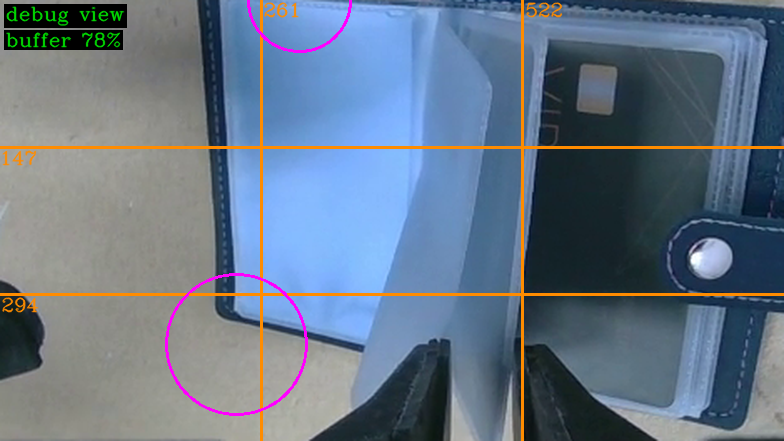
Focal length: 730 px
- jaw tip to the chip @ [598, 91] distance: 6.4 cm
